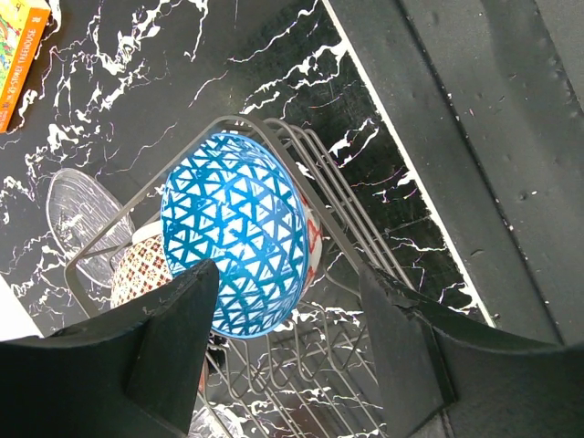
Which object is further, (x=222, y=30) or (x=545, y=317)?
(x=222, y=30)

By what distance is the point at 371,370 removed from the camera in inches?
13.58

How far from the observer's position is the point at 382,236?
29.1 centimetres

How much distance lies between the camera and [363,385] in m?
0.356

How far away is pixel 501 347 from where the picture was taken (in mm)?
63

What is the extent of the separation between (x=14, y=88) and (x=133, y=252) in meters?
0.307

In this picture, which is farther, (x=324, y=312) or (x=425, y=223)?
(x=324, y=312)

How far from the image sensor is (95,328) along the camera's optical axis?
2.98 inches

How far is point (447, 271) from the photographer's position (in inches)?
10.95

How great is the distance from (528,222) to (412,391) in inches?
8.05

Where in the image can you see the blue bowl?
(237, 233)

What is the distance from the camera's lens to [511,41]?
0.686ft

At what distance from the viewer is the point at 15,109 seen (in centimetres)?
43.6

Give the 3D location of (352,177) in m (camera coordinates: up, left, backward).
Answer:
(0.036, -0.047, -0.284)

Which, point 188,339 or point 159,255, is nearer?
point 188,339

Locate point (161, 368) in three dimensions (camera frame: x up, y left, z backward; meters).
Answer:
(-0.035, 0.032, -0.085)

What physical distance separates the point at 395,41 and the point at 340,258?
0.571ft

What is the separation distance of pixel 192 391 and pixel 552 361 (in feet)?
0.334
